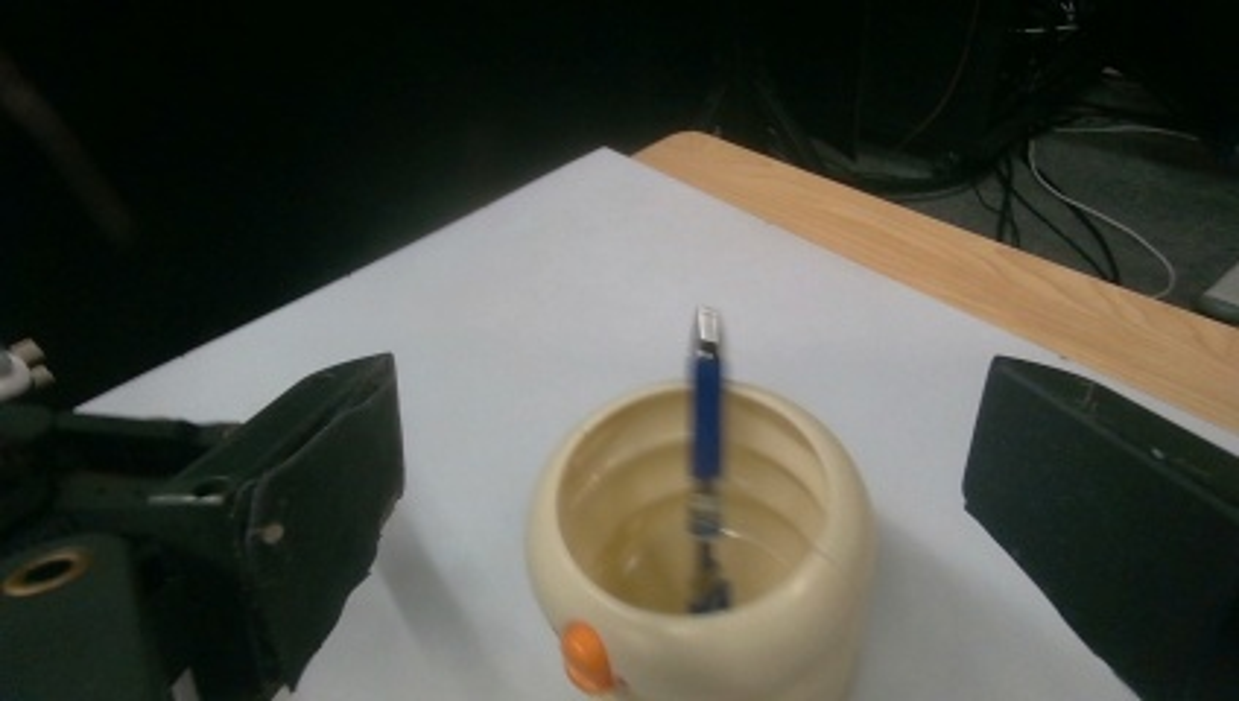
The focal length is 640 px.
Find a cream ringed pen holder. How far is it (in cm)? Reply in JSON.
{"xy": [772, 649], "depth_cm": 15.5}
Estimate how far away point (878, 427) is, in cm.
30.5
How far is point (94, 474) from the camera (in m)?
0.203
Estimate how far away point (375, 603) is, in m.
0.282
